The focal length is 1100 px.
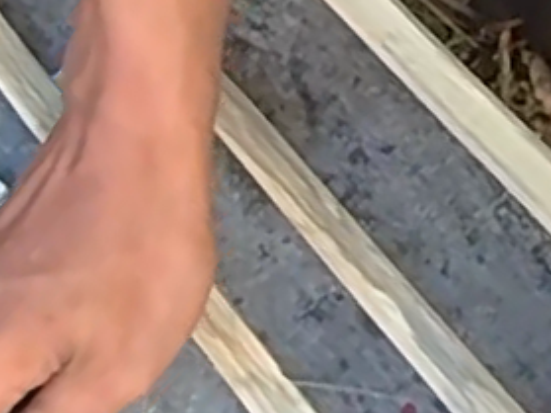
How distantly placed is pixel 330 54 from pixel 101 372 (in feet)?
0.696

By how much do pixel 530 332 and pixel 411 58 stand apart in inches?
4.55

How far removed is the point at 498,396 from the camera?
1.283ft

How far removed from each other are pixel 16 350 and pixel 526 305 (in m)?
0.221

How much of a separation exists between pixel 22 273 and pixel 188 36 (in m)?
0.080

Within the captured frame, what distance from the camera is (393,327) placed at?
1.329ft

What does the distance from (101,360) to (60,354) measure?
0.45 inches

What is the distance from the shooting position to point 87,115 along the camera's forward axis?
1.022 feet

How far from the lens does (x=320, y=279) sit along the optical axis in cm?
43.8

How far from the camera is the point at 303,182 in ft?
1.389

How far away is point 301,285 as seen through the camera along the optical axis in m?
0.438

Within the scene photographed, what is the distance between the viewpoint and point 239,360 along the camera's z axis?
0.397m

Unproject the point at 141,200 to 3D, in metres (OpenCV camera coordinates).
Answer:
(-0.037, -0.002, 0.303)

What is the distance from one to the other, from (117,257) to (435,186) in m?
0.188

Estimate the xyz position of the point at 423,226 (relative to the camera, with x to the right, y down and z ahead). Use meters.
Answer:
(0.058, 0.008, 0.448)

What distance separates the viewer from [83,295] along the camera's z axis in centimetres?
29.7

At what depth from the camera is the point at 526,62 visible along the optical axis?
748mm

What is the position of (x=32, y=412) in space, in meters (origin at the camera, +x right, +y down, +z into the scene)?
(-0.069, 0.059, 0.312)
